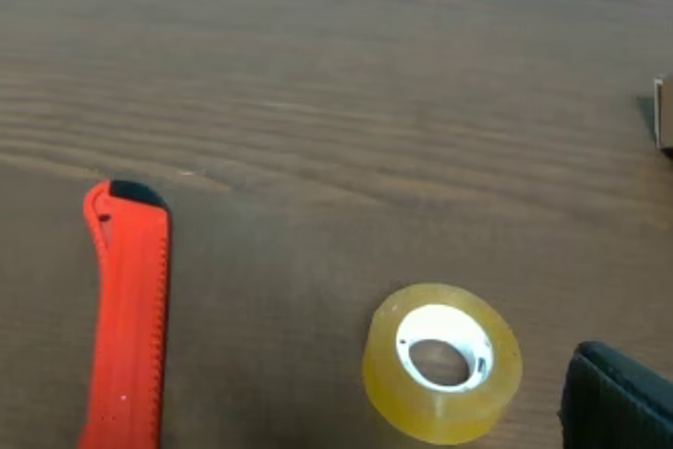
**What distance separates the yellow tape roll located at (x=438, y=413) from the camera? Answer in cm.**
22.2 cm

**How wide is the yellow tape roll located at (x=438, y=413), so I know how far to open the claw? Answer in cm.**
5.3 cm

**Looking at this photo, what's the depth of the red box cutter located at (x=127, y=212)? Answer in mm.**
282 mm

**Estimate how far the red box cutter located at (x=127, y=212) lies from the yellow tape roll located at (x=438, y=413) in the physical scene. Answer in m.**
0.145 m

